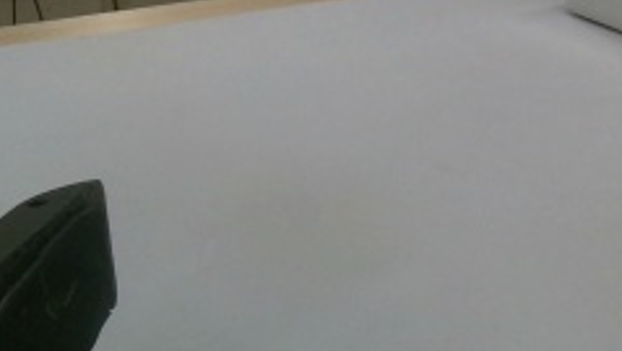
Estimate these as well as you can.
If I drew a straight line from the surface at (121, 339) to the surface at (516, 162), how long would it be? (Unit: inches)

8.1

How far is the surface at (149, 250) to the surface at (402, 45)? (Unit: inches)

9.8

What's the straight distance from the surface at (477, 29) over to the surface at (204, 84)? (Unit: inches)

8.8

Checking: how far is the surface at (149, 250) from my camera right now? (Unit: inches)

8.9

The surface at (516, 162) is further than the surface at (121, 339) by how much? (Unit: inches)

3.8

